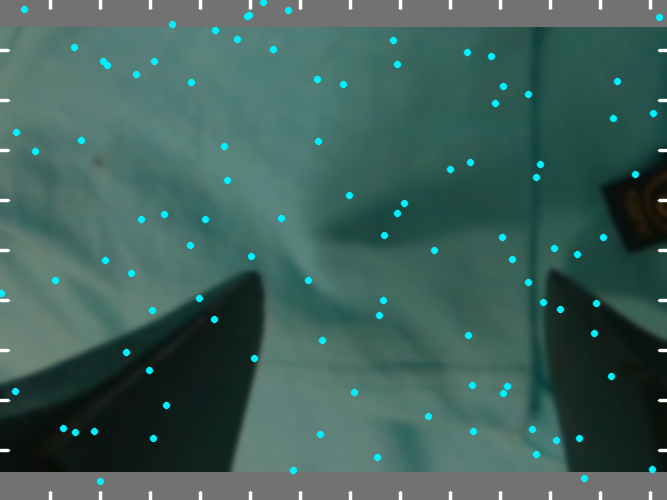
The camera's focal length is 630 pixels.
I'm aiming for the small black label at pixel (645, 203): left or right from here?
right

